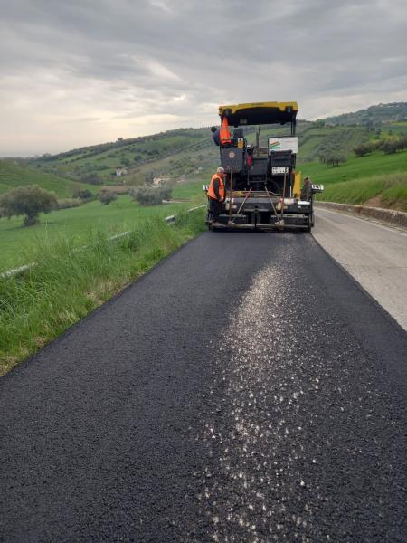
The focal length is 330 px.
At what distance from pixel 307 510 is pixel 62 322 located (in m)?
3.08

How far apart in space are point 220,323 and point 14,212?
46.2m

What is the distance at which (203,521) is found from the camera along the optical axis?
1434mm

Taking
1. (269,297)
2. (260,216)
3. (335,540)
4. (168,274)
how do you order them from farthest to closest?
1. (260,216)
2. (168,274)
3. (269,297)
4. (335,540)

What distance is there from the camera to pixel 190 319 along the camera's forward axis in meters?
3.69

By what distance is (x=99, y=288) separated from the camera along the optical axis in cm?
471

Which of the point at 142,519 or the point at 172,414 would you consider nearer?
the point at 142,519

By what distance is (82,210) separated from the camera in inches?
1778

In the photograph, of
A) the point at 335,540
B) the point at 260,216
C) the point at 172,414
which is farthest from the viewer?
the point at 260,216

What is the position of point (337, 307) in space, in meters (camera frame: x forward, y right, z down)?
(3.95, 1.63, 0.43)

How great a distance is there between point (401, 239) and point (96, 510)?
9117mm

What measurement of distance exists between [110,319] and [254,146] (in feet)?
29.4

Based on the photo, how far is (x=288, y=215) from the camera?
9.81 m

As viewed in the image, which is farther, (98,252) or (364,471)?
(98,252)

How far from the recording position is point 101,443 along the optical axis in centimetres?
191

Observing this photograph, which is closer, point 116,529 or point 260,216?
point 116,529

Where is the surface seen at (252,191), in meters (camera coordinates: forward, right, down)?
(10.51, 1.59, -2.59)

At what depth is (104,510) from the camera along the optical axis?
4.92 ft

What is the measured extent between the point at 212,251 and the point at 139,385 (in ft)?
17.0

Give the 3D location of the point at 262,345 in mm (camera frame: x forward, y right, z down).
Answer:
(3059, 557, 693)

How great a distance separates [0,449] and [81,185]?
7983 cm

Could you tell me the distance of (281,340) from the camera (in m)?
3.13

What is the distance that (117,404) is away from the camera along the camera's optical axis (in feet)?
7.47
